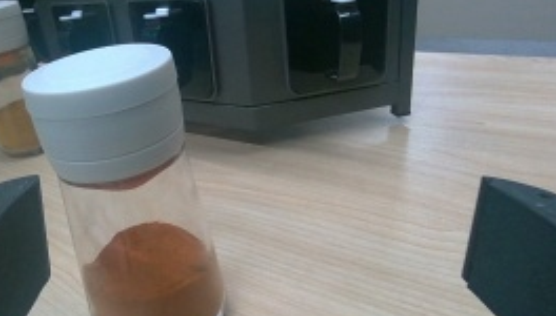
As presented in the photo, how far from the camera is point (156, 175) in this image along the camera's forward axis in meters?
0.188

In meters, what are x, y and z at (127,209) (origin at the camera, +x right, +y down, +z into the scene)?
(-0.063, 0.022, 0.187)

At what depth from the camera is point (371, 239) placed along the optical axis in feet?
0.995

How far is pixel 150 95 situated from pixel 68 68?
42mm

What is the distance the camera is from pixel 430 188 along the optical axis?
35.4 cm

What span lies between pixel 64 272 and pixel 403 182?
25.4cm

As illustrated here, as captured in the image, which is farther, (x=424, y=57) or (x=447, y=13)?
(x=447, y=13)

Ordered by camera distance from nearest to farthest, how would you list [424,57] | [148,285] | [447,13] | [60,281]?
[148,285] < [60,281] < [424,57] < [447,13]

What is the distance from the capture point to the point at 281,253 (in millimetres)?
295

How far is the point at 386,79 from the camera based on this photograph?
1.423ft

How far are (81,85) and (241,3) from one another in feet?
0.751

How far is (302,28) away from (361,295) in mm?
226

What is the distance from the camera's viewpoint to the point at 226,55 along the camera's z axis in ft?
1.302

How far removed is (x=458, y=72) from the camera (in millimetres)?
575

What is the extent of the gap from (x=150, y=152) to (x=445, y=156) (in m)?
0.283

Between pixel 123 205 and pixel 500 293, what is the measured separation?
141 millimetres

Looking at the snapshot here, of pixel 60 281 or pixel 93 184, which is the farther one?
pixel 60 281

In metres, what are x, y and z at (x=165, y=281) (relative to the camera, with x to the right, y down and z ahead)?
(-0.051, 0.056, 0.204)

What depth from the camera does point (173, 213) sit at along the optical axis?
199mm

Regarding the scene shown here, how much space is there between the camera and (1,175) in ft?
1.387

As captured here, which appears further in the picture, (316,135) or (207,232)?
(316,135)

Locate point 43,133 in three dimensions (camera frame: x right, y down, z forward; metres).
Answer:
(-0.093, -0.010, 0.171)

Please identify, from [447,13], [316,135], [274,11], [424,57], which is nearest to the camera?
[274,11]
